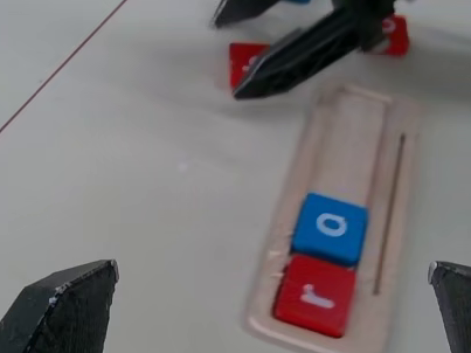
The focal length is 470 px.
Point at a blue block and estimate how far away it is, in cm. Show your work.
Position in the image: (332, 225)
Edges: (298, 221), (364, 239)
Apparent span = sqrt((364 - 298)**2 + (239 - 221)**2) = 68 px
Real span ~ 3.0 cm
Distance = focal length * real span / apparent span = 470 * 3.0 / 68 = 20.7 cm
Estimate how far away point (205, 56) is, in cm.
27.3
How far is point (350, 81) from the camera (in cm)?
27.0
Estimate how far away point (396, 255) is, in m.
0.209
